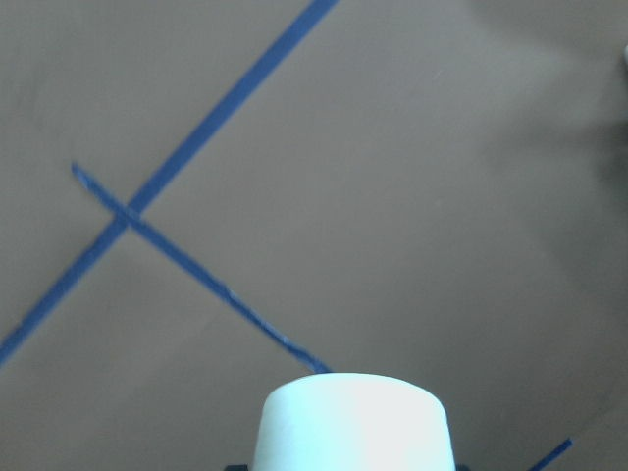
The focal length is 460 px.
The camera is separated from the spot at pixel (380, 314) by 0.327 m.
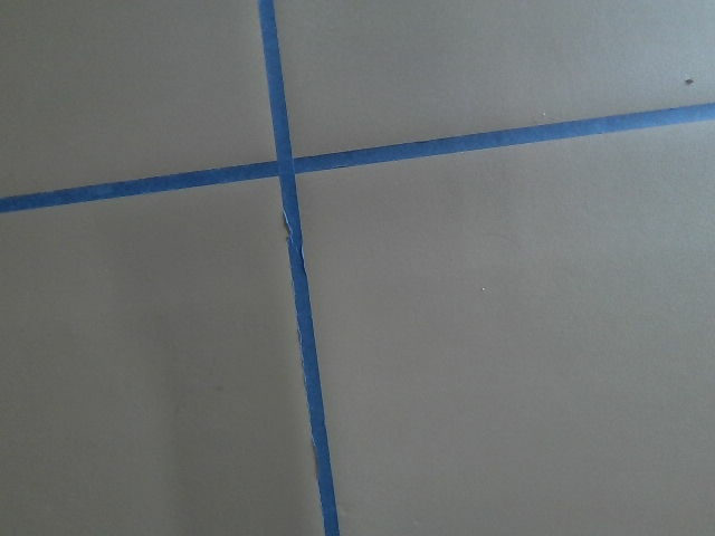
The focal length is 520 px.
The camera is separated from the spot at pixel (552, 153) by 0.330 m.
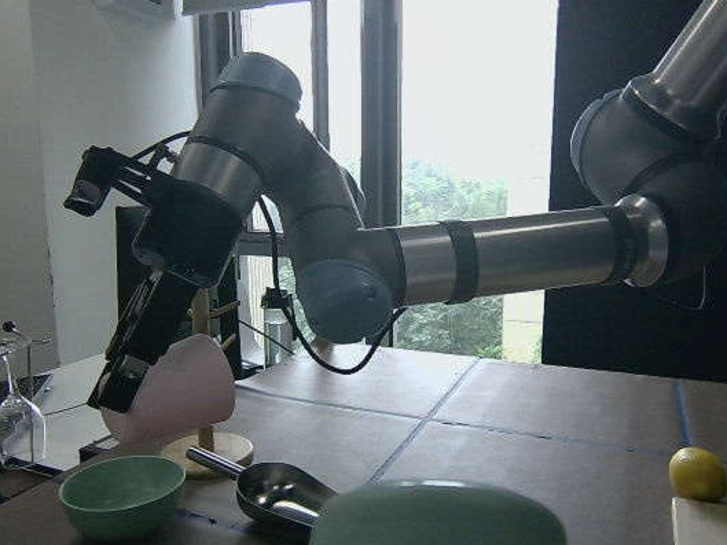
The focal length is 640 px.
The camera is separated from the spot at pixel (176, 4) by 3.070 m.
